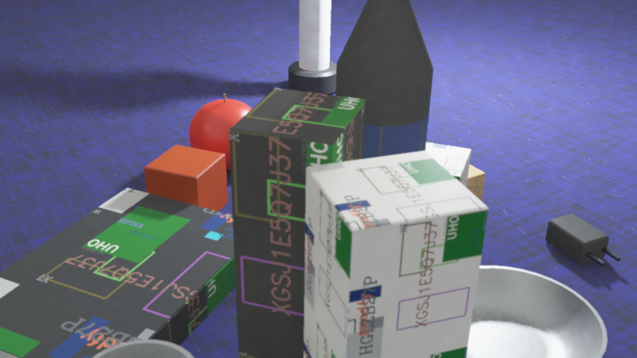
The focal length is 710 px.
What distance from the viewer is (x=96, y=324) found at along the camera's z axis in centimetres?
50.8

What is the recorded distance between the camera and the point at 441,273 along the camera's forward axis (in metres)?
0.350

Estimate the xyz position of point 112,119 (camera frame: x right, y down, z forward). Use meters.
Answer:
(-0.269, -0.078, 0.924)

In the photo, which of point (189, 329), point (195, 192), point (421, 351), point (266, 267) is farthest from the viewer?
point (195, 192)

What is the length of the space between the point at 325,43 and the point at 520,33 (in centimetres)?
50.4

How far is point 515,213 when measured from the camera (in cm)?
72.6

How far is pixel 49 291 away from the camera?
21.34 inches

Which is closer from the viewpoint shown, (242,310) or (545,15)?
(242,310)

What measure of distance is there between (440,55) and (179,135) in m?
0.520

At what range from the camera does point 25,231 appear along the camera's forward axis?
2.218 ft

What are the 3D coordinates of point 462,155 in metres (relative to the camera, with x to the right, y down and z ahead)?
(0.135, -0.022, 0.664)

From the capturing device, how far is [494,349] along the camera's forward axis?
53.3cm

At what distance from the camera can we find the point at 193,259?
58.4 cm

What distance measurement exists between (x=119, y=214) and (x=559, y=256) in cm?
40.8

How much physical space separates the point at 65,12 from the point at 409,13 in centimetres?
106.8

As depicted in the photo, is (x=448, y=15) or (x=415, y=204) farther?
(x=448, y=15)

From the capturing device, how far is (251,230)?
16.70 inches
